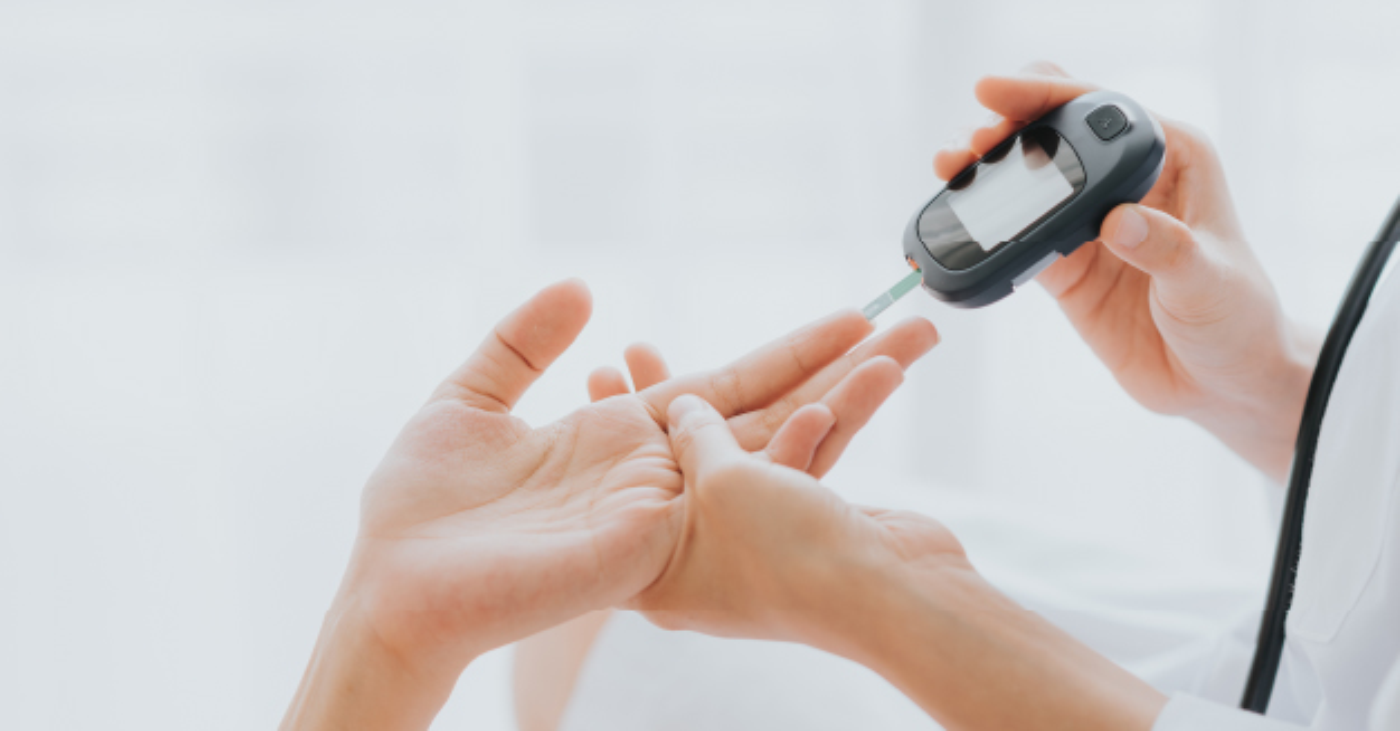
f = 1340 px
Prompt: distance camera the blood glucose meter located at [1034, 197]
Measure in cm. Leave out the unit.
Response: 40.4

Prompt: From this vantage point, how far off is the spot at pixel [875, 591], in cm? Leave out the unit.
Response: 33.5

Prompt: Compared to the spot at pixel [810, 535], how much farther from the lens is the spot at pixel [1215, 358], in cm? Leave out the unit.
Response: 10.0

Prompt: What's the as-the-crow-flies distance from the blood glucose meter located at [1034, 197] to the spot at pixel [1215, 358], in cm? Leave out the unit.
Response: 9.0

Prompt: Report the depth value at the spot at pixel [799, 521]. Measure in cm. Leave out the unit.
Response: 33.9

